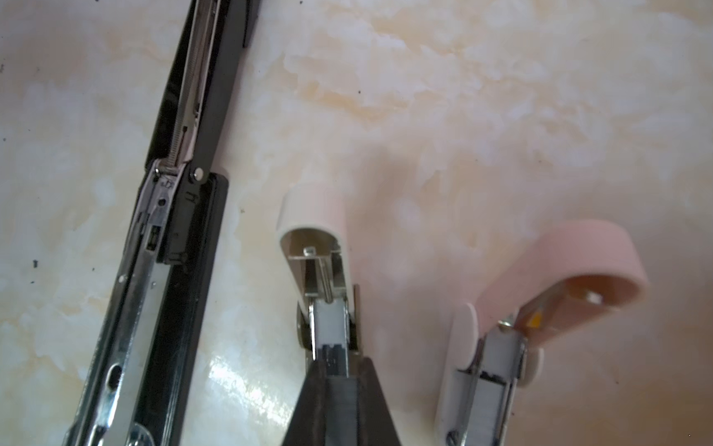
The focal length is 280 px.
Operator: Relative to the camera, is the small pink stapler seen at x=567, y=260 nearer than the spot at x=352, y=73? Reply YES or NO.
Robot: YES
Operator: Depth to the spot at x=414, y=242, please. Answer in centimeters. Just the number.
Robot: 14.4
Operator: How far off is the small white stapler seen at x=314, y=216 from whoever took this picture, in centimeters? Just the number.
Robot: 7.7
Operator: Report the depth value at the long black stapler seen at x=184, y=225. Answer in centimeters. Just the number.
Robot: 12.7
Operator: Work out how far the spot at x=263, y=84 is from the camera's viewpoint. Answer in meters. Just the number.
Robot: 0.158
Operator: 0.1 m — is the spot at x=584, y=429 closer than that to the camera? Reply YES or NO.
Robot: NO
